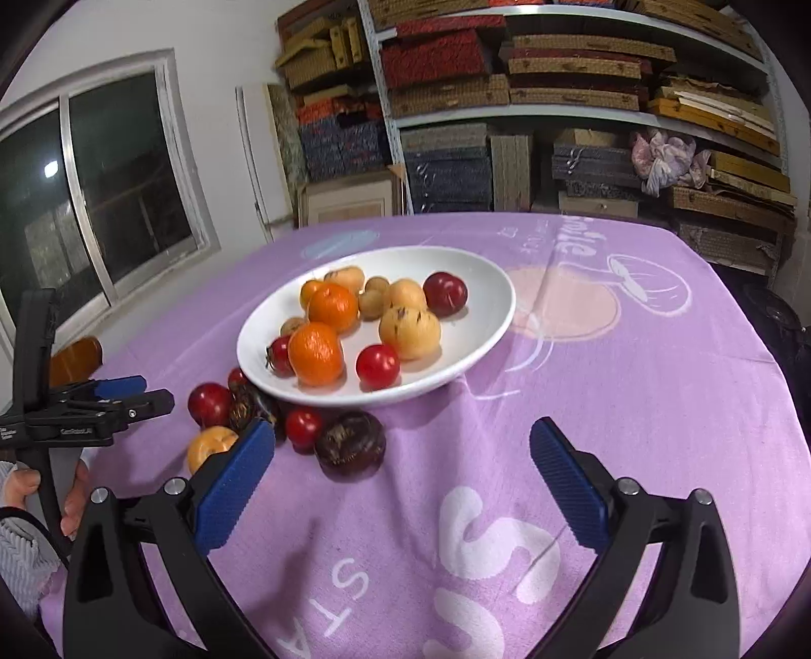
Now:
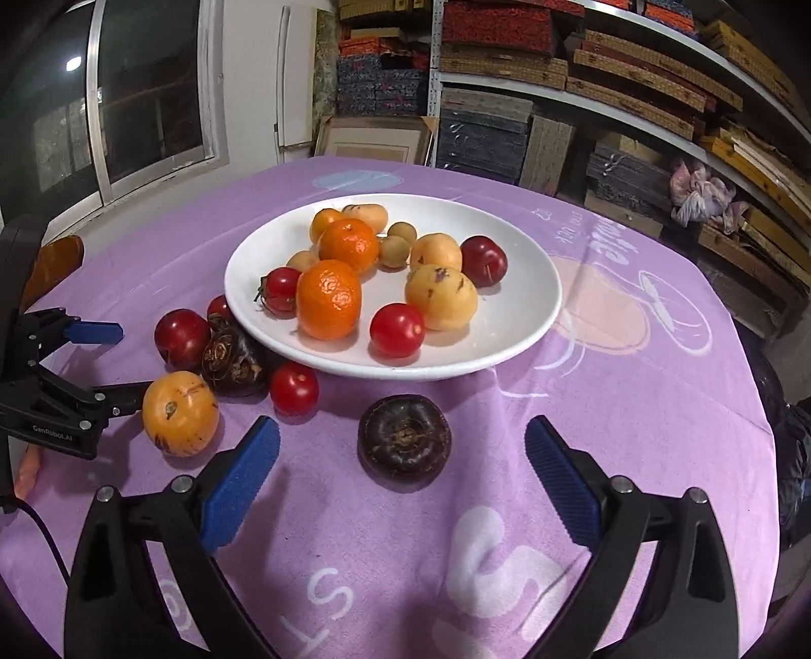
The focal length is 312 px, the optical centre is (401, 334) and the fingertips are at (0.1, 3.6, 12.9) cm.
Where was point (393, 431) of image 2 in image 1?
[382, 442]
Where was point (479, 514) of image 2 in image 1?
[458, 493]
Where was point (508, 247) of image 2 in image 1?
[465, 274]
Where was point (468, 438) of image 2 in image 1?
[445, 437]
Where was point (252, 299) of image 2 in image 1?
[263, 366]
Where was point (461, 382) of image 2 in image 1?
[437, 396]
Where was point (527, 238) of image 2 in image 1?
[484, 261]
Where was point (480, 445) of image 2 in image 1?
[455, 440]
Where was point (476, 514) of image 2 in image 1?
[456, 493]
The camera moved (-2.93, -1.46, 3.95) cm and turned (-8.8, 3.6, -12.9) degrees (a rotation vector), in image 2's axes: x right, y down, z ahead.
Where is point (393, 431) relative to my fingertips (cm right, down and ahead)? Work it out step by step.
In image 1: (382, 442)
Lens distortion: small
Corrected for the turn = (382, 442) rotated by (8.8, -3.6, 12.9) degrees = (346, 383)
Parallax in y = 383 − 431 = -48 px
Pixels from centre = 383 − 334 = 49 px
Depth = (focal length × move down − pixels from centre × move ahead) ÷ parallax = (312 × (-1.46) − 49 × 3.95) ÷ (-48) = (-455.52 − 193.55) ÷ (-48) = -649.07 ÷ (-48) = 13.5 cm
Right of the camera ≈ -0.4 cm
Down from the camera ≈ 4.4 cm
From the fingertips = (right, down, depth) − fingertips = (-0.4, 4.4, 13.5) − (0.1, 3.6, 12.9) = (-0.5, 0.8, 0.6) cm
Would the fingertips close on that exact spot? yes
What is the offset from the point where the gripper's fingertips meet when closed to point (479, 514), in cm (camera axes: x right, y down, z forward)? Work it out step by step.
In image 1: (458, 493)
Lens distortion: too large to triangulate
Depth by eye ≈ 11.4 cm
Right of the camera ≈ 3.3 cm
Down from the camera ≈ 7.7 cm
From the fingertips = (right, down, depth) − fingertips = (3.3, 7.7, 11.4) − (0.1, 3.6, 12.9) = (3.2, 4.1, -1.5) cm
Would the fingertips close on that exact spot? no
